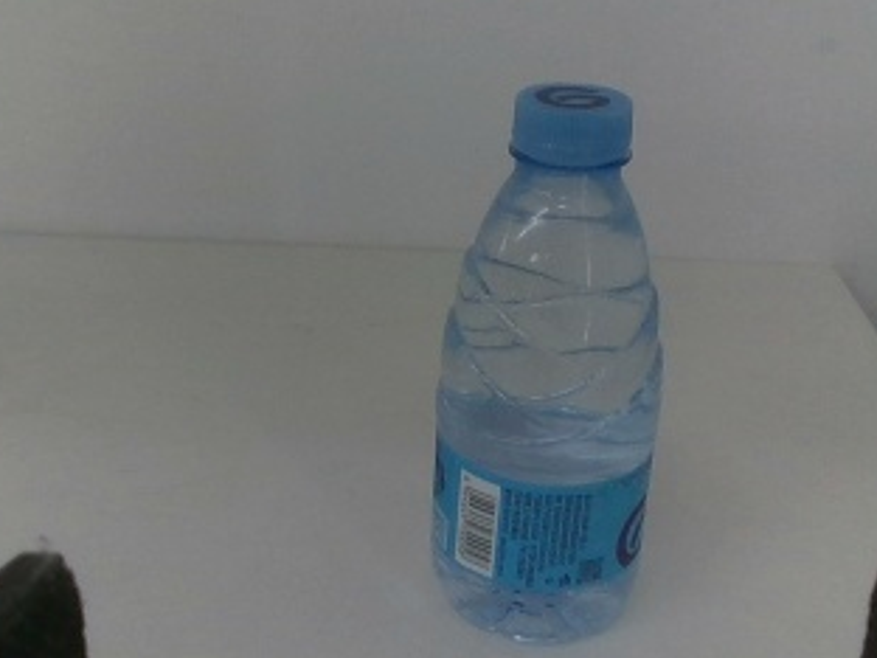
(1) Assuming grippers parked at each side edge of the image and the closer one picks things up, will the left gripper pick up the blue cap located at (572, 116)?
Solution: no
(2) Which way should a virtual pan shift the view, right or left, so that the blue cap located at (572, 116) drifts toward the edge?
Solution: left
